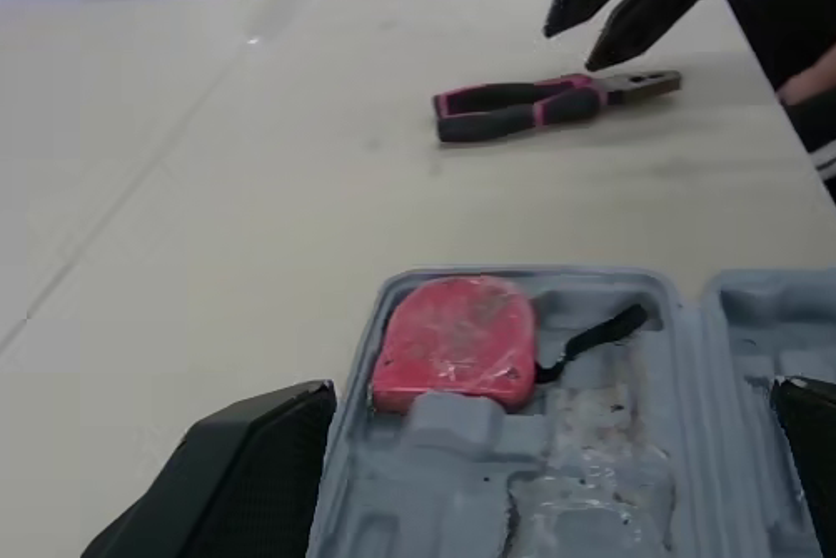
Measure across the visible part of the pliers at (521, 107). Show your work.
Physical size ≈ 14.7 cm
Edge pixels: (437, 118), (676, 89)
Size in pixels = √((676 - 437)² + (118 - 89)²) = 241 px
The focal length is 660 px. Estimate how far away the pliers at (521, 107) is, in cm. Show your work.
Depth = focal length · physical size / size in pixels = 660 · 14.7 / 241 = 40.3 cm
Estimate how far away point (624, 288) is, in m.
0.266
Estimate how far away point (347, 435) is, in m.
0.229
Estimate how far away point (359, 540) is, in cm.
20.3
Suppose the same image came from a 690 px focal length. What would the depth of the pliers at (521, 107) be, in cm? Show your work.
Depth = focal length · physical size / size in pixels = 690 · 14.7 / 241 = 42.1 cm
